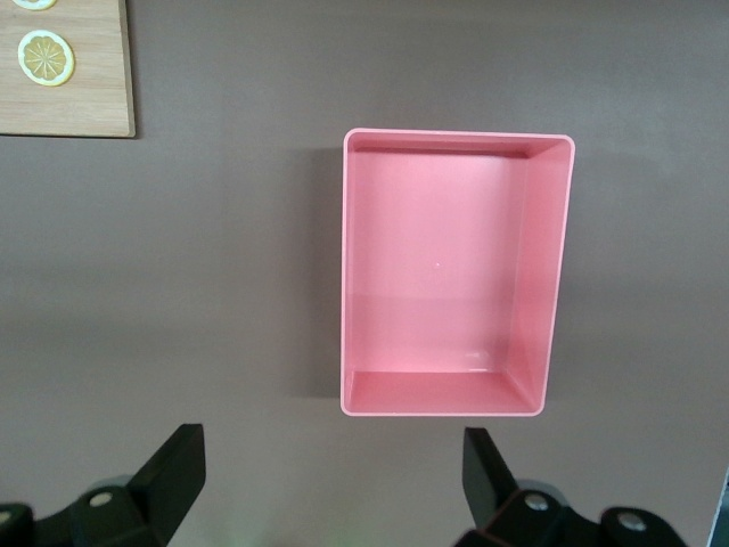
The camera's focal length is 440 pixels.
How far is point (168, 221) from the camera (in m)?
0.557
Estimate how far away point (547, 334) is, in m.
0.512
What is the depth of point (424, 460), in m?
0.641
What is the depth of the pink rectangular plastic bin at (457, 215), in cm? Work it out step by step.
Real size: about 26.0 cm
Opposite edges: (343, 271), (558, 275)
Size in the image = sqrt((558 - 343)^2 + (275 - 271)^2) = 215 px
Distance = focal length * real size / size in the image = 440 * 26.0 / 215 = 53.2 cm
